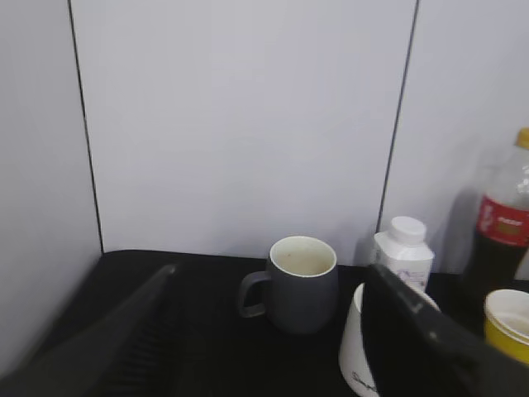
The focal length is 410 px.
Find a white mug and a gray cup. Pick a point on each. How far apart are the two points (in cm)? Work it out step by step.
White mug: at (355, 370), depth ≈ 37.9 cm
Gray cup: at (300, 276), depth ≈ 41.6 cm
Offset across the image ≈ 9.1 cm
Depth offset = 41.6 - 37.9 = 3.7 cm
Distance = √(offset across the image² + depth offset²) = √(9.1² + 3.7²) = 9.8 cm
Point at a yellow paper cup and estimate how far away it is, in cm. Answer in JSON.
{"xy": [506, 305], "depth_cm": 41.6}
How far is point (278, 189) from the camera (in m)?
0.549
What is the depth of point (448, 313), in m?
0.494
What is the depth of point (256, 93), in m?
0.501
